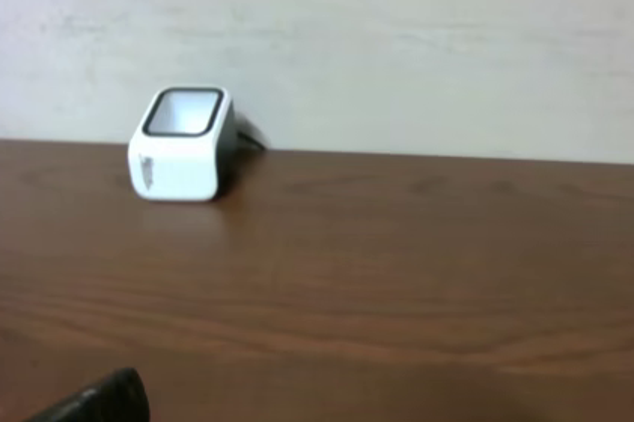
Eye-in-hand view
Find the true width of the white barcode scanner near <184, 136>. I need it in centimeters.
10.6 centimeters
